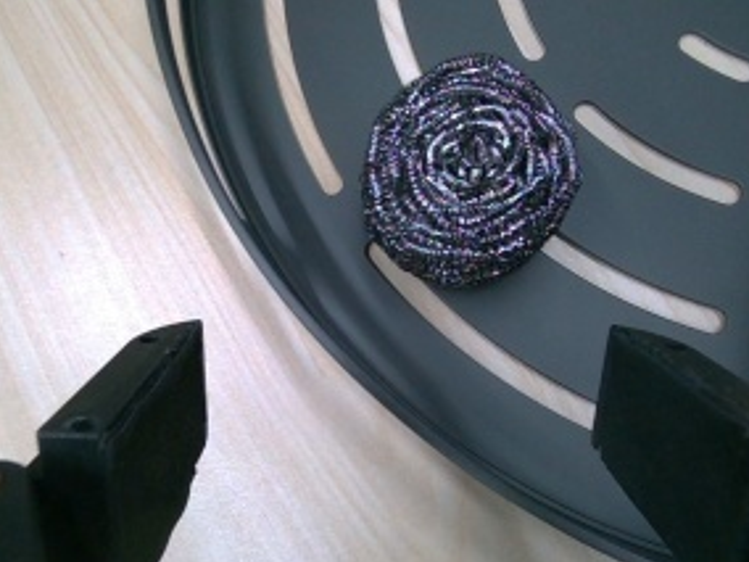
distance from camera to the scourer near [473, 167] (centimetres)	14.6
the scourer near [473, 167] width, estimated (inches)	2.3
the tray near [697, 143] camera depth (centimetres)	17.9
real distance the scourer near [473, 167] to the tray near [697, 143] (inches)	3.4
